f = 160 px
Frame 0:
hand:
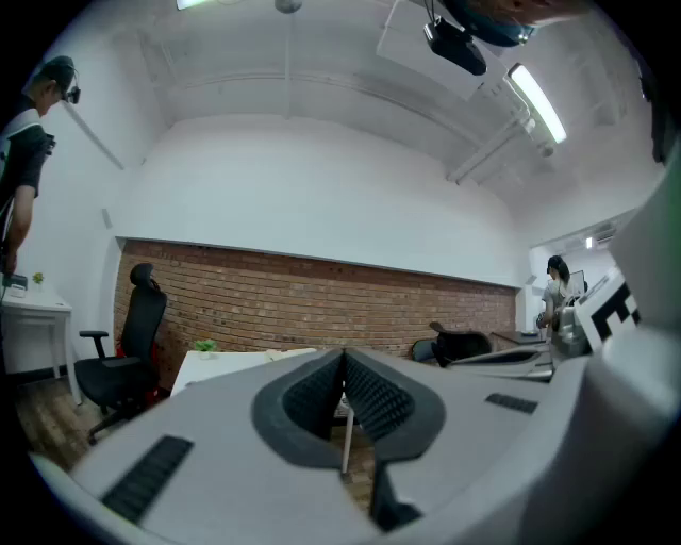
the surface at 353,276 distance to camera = 1.35 meters
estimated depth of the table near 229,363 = 0.62 meters
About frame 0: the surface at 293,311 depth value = 1.19 meters
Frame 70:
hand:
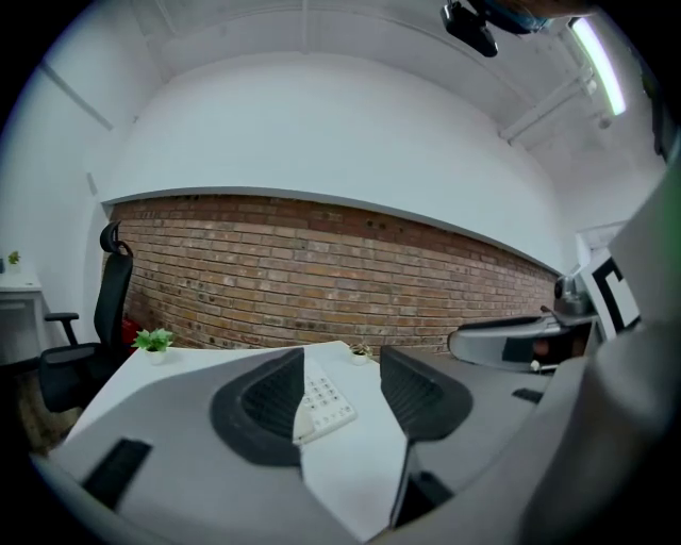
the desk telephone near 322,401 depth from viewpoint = 0.28 meters
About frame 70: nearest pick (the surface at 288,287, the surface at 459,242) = the surface at 288,287
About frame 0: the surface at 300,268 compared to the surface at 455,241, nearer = the surface at 300,268
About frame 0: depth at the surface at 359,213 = 1.32 meters
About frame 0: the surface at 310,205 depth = 1.23 meters
